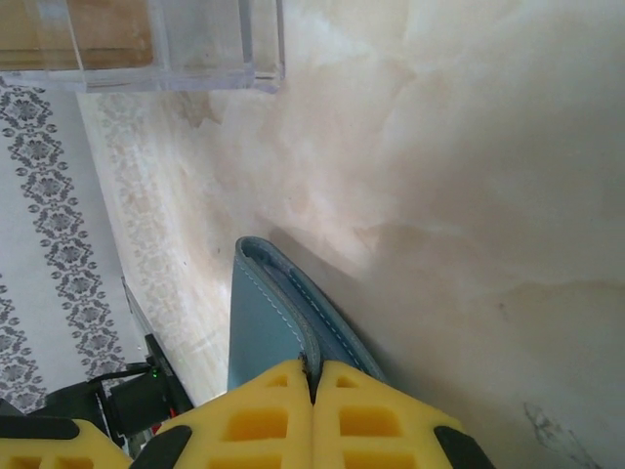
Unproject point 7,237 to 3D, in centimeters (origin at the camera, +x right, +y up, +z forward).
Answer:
(-48.2, 0.1, 60.0)

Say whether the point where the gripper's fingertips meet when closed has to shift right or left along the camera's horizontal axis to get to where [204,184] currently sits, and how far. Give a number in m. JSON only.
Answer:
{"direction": "left", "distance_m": 0.051}

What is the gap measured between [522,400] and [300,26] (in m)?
0.092

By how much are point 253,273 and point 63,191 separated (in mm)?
648

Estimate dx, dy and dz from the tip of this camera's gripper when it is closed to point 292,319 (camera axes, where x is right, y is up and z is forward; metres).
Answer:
(-0.006, 0.014, 0.008)

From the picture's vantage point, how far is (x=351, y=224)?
9.6 centimetres

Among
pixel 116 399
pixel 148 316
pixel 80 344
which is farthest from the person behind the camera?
pixel 80 344

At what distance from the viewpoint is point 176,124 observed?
0.632 feet

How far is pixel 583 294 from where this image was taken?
0.180ft

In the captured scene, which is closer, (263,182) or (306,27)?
(306,27)

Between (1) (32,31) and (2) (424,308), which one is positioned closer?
(2) (424,308)

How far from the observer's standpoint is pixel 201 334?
27.1 centimetres

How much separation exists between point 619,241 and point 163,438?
7.1 cm

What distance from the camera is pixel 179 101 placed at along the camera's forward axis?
0.180 meters

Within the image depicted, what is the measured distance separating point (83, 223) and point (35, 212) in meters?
0.069

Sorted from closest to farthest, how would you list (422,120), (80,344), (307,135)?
(422,120), (307,135), (80,344)

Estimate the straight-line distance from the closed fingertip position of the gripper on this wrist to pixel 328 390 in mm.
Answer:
19

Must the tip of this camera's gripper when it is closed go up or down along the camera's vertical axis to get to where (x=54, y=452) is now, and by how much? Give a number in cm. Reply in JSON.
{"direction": "down", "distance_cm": 2.4}

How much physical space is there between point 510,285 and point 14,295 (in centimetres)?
76.7

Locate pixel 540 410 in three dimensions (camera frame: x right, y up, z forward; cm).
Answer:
(3.9, -3.0, 6.5)

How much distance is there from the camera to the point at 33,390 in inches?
26.27

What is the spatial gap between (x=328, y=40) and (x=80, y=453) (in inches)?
5.00

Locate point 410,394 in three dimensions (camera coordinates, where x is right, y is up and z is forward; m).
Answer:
(0.024, -0.038, 0.094)

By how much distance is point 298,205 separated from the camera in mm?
114

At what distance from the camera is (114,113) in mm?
333

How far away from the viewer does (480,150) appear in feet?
0.204
